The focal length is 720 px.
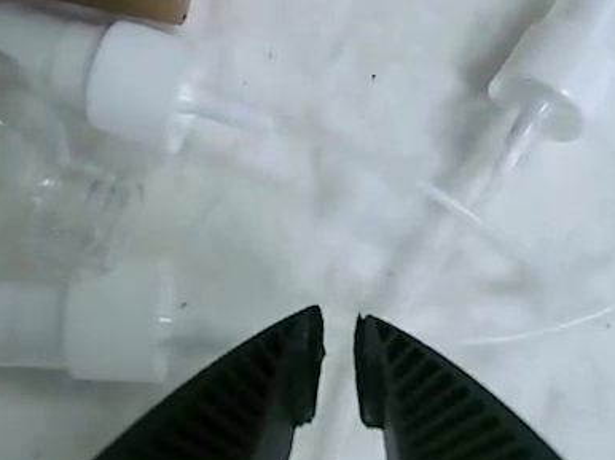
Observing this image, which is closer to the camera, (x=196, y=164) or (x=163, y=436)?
(x=163, y=436)

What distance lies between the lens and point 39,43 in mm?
142

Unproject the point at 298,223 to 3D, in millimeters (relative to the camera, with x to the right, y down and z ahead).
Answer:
(-2, -1, 160)

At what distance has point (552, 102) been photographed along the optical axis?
0.486 ft

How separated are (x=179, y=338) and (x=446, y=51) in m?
0.090

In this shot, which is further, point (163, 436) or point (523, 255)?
point (523, 255)

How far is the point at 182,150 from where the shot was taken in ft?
0.497

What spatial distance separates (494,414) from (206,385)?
0.140 feet

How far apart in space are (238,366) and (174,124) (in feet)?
0.174

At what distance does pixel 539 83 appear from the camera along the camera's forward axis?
146mm

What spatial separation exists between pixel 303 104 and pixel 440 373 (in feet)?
0.250

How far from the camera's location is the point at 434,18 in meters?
0.170

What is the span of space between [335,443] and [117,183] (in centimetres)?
7.1

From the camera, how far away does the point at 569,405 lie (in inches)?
6.10

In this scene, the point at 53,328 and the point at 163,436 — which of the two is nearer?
the point at 163,436

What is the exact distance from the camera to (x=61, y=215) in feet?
0.480

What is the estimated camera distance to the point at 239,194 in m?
0.159

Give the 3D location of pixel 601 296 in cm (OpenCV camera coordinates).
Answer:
(6.8, 1.6, 16.2)

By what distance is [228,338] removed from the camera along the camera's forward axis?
153 mm

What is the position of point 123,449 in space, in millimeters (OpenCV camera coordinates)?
(-24, 28, 96)

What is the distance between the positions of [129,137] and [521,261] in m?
0.090
